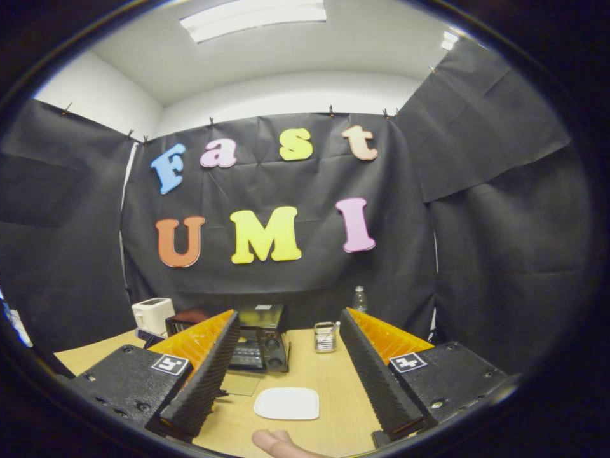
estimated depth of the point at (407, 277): 0.92 m
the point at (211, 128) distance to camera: 1.12 m
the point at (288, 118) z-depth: 1.14 m
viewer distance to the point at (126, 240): 0.88 m
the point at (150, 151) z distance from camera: 1.04 m
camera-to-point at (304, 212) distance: 1.03 m
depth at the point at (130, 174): 0.96 m
